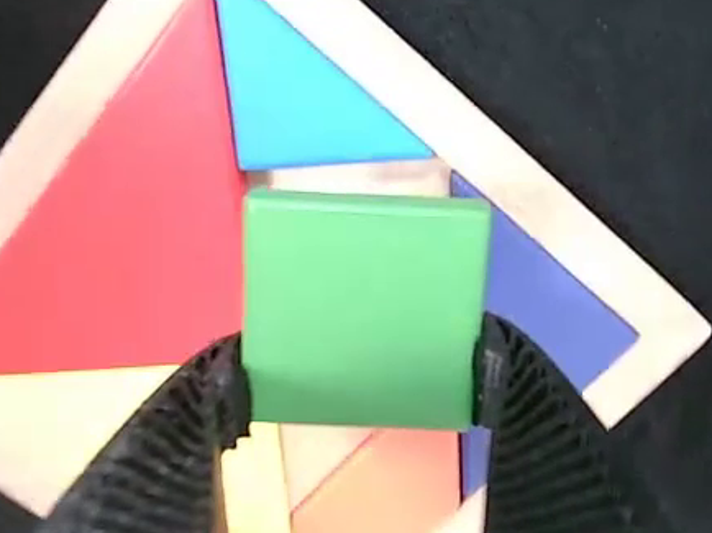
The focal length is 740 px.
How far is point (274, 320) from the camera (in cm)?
12.1
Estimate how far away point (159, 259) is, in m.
0.141
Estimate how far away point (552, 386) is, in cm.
11.1
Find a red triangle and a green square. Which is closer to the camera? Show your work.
Red triangle: at (120, 273), depth: about 14.2 cm
Green square: at (363, 284), depth: about 12.0 cm
Depths: 12.0 < 14.2
Closer: green square
